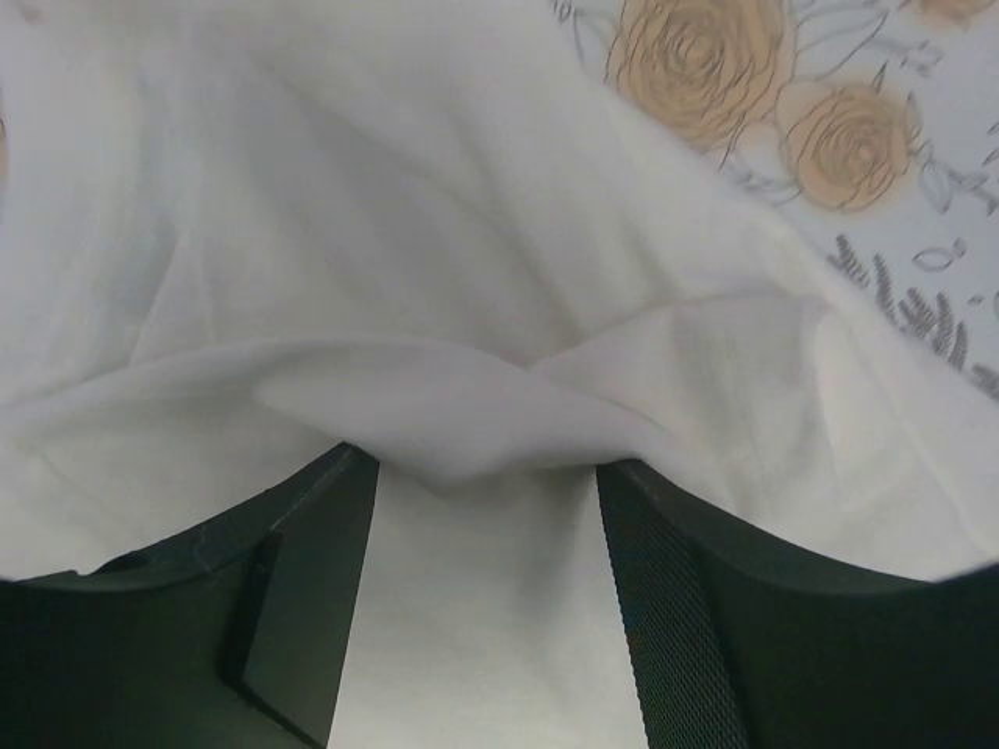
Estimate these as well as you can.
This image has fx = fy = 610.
So if I just push forward from here, do I pass within 2.9 cm of the cloth at x=306, y=225?
Answer: No.
how far till the fingertips are even with the cloth at x=306, y=225
Report lengths in centimeters.
Answer: Close to 3.6 cm.
